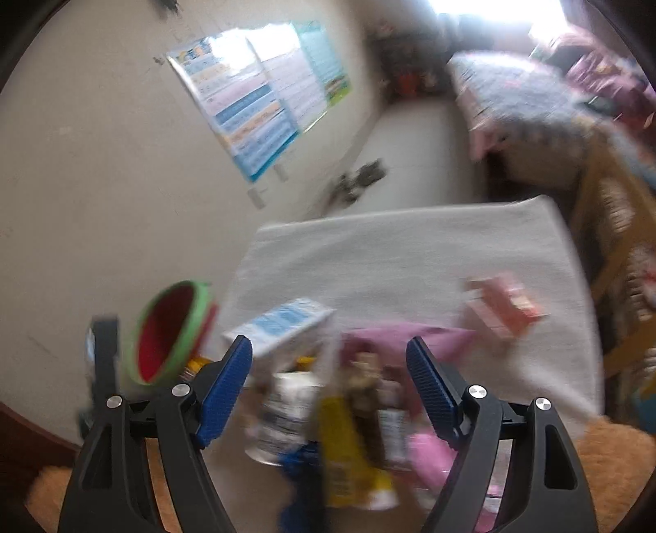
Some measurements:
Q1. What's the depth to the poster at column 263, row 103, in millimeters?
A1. 784 mm.

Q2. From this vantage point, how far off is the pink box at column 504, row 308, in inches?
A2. 8.0 in.

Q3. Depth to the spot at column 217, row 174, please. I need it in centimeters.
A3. 68.9 cm.

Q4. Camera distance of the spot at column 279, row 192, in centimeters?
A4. 94.5 cm.

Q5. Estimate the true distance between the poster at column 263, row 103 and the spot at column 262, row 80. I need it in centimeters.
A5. 11.2 cm.

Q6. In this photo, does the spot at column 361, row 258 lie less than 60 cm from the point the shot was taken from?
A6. Yes.

